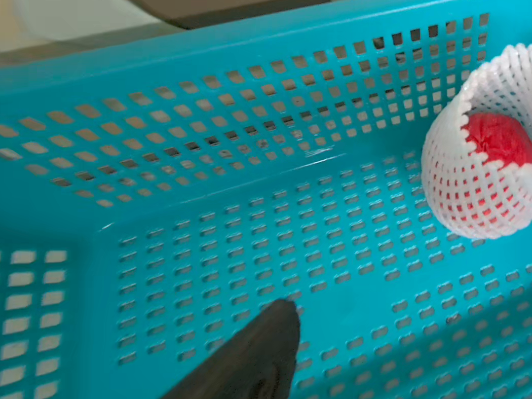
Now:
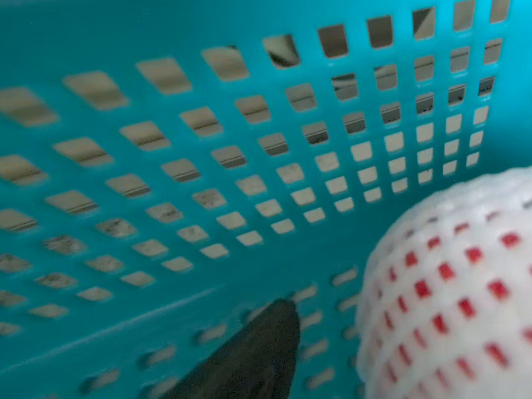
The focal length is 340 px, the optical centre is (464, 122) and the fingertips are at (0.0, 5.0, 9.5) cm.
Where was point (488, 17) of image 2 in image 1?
[479, 24]
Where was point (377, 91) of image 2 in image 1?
[430, 56]
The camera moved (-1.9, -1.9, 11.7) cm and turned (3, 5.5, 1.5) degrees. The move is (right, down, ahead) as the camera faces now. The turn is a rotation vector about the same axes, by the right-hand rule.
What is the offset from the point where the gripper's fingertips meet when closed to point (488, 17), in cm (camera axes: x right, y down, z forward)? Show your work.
In image 1: (479, 24)
Lens distortion: small
Without the rotation = (479, 24) rotated by (-3, -5.5, -1.5) degrees = (444, 43)
Shift in x = 444 - 488 = -44 px
Pixels from centre = 444 - 464 = -20 px
Depth = (focal length × move right - pixels from centre × move ahead) / shift = (340 × (-1.9) - (-20) × 11.7) / (-44) = (-646 - (-234)) / (-44) = -412 / (-44) = 9.4 cm
Right of the camera ≈ 0.7 cm
Down from the camera ≈ -2.7 cm
From the fingertips = (right, down, depth) - fingertips = (0.7, -2.7, 9.4) - (0.0, 5.0, 9.5) = (0.7, -7.7, -0.1) cm
If I closed now, would that point be between the fingertips? no
